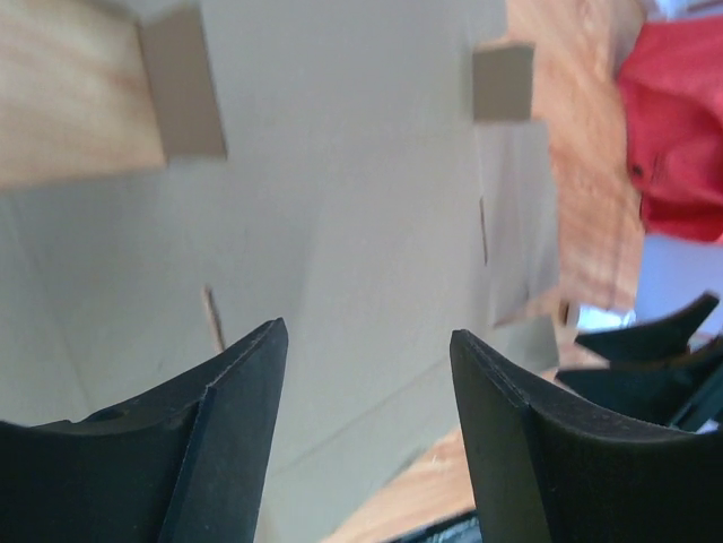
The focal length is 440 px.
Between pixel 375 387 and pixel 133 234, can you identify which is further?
pixel 375 387

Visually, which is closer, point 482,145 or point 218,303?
point 218,303

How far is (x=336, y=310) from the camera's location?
0.284m

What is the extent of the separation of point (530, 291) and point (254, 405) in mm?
412

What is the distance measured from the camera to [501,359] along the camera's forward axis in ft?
0.358

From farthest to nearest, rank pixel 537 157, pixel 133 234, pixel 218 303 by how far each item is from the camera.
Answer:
1. pixel 537 157
2. pixel 218 303
3. pixel 133 234

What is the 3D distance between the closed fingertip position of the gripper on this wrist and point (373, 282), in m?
0.156

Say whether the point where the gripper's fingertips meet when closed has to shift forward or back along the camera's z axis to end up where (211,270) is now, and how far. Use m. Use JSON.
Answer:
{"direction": "forward", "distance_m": 0.075}

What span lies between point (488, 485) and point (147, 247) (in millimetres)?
176

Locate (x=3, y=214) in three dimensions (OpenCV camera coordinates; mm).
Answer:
(-139, -23, 166)

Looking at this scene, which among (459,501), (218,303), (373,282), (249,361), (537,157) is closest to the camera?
(249,361)

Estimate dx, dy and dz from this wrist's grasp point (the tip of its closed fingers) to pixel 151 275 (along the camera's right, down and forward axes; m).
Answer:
(-0.100, -0.019, 0.055)

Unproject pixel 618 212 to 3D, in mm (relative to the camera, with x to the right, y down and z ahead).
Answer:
(368, -93, 643)

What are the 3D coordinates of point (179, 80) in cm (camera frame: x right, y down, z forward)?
(-8.9, -9.1, 20.5)

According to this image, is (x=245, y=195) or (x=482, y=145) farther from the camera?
(x=482, y=145)

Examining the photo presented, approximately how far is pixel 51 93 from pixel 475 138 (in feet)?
0.982

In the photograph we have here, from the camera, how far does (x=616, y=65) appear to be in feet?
1.925

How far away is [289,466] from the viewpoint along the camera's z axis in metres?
0.270

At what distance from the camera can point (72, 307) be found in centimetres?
18.4

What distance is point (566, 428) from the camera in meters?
0.064

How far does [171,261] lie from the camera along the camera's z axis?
21.0 cm

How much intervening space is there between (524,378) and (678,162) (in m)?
0.662

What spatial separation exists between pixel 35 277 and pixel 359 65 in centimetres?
21.4

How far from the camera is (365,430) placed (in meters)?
0.313

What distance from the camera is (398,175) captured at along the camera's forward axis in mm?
313

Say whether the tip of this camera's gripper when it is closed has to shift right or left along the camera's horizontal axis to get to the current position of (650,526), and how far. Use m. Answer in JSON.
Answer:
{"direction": "right", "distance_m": 0.031}

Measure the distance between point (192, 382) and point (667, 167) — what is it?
0.713 metres
